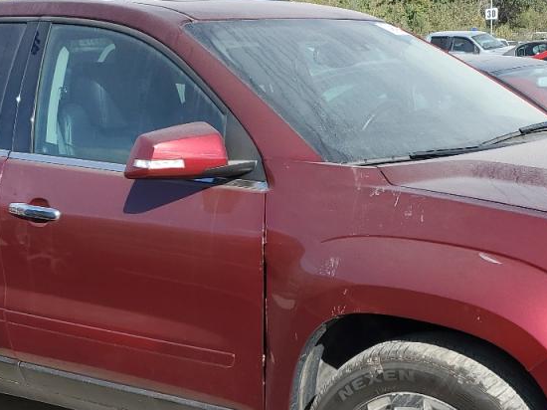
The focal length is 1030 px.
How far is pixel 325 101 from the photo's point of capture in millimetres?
3483

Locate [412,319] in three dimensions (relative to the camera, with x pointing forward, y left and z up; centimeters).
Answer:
(290, -39, -33)

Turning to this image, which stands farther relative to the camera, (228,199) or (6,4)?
(6,4)

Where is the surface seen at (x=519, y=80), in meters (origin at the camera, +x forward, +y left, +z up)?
(8.14, -1.94, 0.98)

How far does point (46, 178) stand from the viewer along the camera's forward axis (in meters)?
3.69

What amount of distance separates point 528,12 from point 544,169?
70.1 meters

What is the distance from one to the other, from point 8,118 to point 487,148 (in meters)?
1.77

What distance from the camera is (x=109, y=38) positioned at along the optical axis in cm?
373

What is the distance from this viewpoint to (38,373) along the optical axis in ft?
12.6

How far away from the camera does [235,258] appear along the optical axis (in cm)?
319

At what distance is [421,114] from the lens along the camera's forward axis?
12.1 ft

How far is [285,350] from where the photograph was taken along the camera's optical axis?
10.2 feet

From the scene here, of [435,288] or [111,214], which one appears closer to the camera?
[435,288]

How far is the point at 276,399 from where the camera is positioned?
3.18m

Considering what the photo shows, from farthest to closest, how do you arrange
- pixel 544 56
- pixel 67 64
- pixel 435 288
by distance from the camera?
pixel 544 56 > pixel 67 64 > pixel 435 288

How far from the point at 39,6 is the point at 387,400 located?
6.86ft

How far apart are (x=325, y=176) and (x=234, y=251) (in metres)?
0.37

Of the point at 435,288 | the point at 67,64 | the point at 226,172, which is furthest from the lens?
the point at 67,64

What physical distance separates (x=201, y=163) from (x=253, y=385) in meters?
0.72

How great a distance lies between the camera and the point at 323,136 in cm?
327

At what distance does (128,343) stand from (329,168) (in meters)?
0.97

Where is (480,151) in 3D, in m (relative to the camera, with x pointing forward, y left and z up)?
(3.38, -0.68, 0.17)
